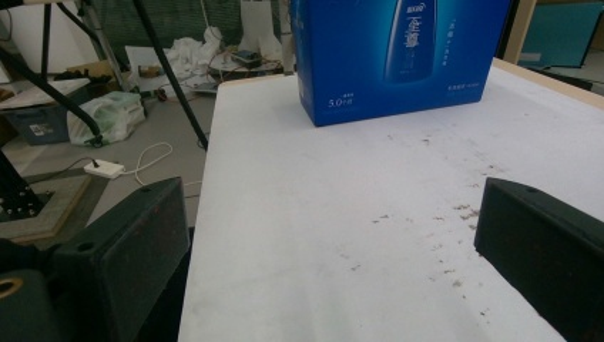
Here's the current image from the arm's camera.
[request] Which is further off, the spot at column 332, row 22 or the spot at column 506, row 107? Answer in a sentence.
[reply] Of the spot at column 332, row 22 and the spot at column 506, row 107, the one farther from the camera is the spot at column 506, row 107.
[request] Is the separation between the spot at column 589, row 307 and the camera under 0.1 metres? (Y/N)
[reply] Y
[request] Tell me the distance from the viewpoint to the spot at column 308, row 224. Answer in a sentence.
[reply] From where the picture was taken, the spot at column 308, row 224 is about 0.265 metres away.
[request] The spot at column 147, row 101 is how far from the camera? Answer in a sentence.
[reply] The scene depth at the spot at column 147, row 101 is 2.530 metres.
